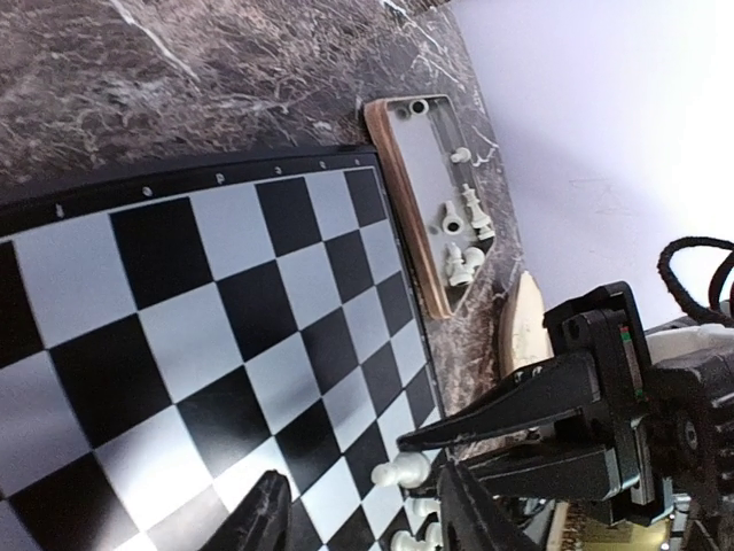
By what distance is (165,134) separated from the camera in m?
0.14

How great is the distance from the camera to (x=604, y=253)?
574 mm

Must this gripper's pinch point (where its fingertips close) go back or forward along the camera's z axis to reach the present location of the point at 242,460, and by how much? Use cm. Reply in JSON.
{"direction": "forward", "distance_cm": 3.7}

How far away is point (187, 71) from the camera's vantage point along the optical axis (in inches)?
5.84

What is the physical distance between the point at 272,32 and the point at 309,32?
1.46 inches

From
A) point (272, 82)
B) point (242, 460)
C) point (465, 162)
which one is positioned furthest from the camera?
point (465, 162)

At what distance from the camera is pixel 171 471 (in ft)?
0.35

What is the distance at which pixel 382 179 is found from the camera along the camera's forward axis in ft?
0.77

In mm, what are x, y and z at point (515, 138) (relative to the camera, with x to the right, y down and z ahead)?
(268, -234, 603)

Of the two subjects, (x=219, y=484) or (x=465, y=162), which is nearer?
(x=219, y=484)

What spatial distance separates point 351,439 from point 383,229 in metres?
0.12

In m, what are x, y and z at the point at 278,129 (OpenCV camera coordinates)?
(-0.041, -0.076, 0.191)

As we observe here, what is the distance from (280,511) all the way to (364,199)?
0.17m

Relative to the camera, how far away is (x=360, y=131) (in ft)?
0.83

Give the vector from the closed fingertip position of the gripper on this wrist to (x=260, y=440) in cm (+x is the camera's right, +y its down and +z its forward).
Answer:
(-3.9, 0.8, 4.5)

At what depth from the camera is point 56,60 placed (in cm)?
10.0

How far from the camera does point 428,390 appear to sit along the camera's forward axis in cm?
24.7

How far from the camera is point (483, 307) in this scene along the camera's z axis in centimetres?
39.8

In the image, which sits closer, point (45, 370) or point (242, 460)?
point (45, 370)

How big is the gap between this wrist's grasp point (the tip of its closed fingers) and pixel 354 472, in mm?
94

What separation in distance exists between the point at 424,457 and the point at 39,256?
0.14 metres

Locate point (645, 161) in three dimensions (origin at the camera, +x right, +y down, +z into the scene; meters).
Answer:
(0.464, -0.186, 0.498)

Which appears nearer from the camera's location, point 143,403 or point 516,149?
point 143,403

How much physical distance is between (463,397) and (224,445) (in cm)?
25.4

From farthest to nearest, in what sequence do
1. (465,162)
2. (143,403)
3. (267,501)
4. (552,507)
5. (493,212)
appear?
1. (552,507)
2. (493,212)
3. (465,162)
4. (143,403)
5. (267,501)

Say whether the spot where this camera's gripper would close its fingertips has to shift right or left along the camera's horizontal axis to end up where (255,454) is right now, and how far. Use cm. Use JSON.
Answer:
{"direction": "left", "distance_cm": 4.1}

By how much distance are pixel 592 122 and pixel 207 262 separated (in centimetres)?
63.8
